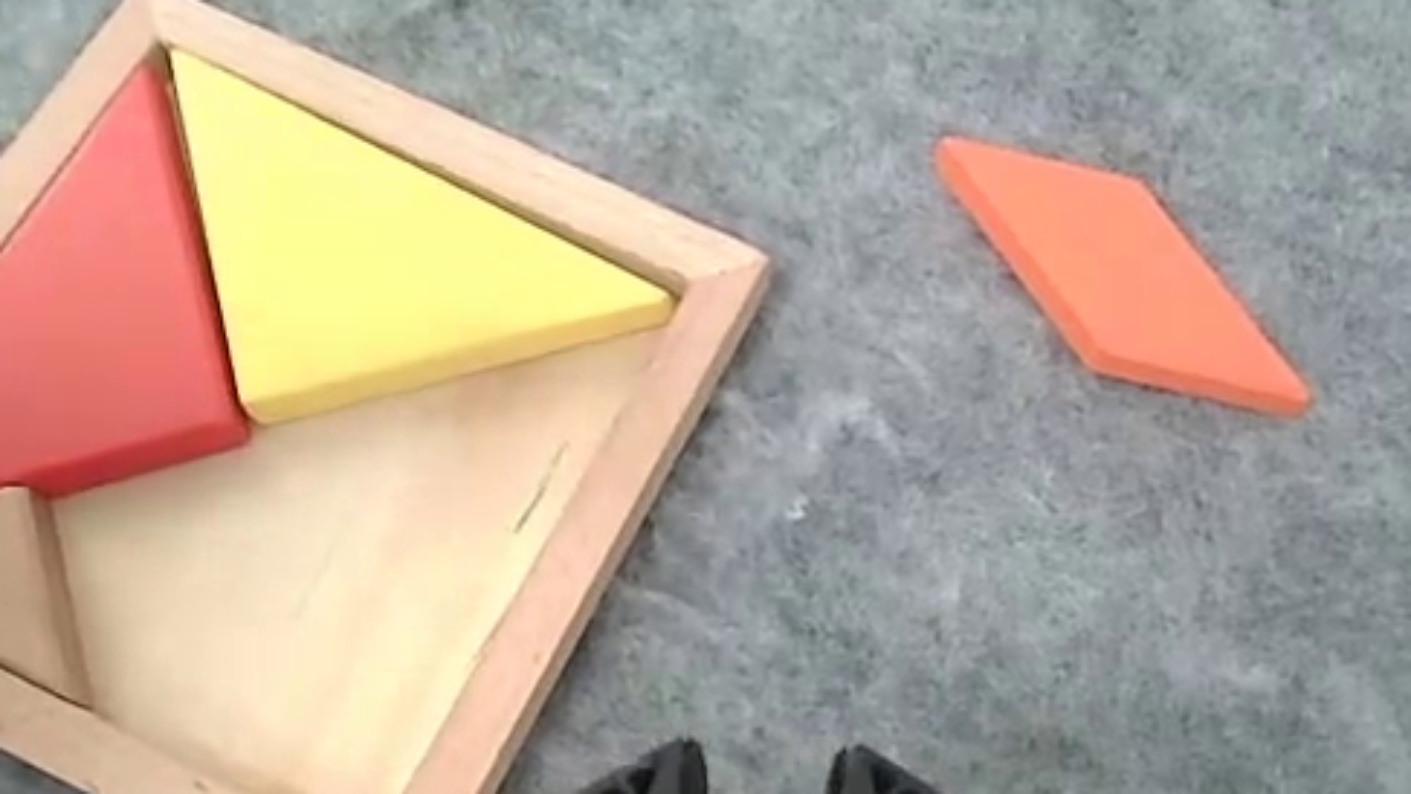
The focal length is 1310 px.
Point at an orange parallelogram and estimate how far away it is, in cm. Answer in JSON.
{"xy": [1122, 273], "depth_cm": 22.2}
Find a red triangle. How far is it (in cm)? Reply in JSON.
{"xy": [68, 352], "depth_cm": 20.8}
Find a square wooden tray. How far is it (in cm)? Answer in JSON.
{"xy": [563, 636], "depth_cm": 19.9}
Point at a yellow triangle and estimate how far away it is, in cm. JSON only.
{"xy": [369, 259], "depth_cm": 21.5}
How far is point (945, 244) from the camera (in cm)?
22.9
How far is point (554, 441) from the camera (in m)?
0.213
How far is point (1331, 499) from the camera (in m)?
0.217
